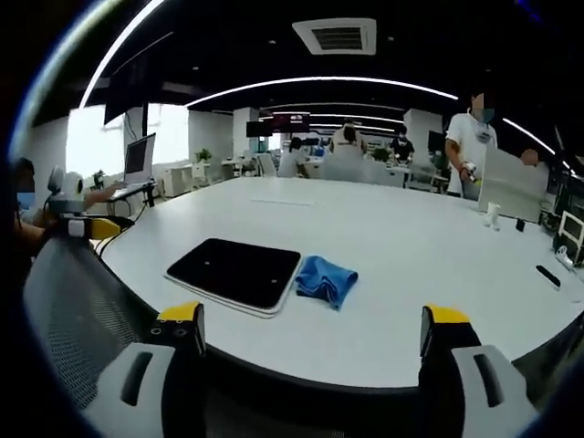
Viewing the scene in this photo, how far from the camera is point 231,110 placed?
19.585ft

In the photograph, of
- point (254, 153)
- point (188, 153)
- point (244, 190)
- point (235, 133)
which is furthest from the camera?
point (235, 133)

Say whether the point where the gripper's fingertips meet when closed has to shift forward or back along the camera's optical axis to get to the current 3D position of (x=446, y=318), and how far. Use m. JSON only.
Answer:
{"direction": "back", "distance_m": 0.056}

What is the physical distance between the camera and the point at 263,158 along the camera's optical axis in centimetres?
248.9

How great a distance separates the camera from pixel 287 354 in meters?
0.171

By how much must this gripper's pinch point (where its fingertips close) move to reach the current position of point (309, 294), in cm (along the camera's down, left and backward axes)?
(5.0, 0.2, -13.3)

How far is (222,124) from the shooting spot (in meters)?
5.830

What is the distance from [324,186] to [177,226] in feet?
2.561

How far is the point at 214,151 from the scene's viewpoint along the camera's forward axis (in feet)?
18.741

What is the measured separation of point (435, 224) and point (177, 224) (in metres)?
0.831

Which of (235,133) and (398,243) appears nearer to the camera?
(398,243)

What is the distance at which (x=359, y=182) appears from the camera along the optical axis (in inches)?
51.60

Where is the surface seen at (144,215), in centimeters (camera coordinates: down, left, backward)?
(-2.0, 64.8, -58.4)

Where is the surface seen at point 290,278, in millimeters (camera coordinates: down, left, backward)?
(92, 20, -293)

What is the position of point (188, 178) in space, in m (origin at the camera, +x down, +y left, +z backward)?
(-1.008, 2.745, -3.907)

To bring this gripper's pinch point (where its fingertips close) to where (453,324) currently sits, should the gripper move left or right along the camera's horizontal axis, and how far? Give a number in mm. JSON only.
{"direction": "right", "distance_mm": 65}

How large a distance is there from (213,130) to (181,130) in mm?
1350

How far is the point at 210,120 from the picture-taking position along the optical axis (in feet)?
17.406

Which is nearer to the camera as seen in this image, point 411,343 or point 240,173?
point 411,343

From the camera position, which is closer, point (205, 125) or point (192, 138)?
point (192, 138)

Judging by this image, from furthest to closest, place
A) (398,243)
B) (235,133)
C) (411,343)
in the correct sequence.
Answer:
(235,133) > (398,243) > (411,343)

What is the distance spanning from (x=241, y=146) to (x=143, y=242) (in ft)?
22.122

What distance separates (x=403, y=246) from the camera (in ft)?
1.310

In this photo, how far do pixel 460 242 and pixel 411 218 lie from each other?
0.201 meters

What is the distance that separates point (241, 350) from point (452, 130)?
1743 millimetres

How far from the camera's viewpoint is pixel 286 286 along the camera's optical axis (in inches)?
10.78

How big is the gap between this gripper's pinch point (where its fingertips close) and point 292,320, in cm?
12.0
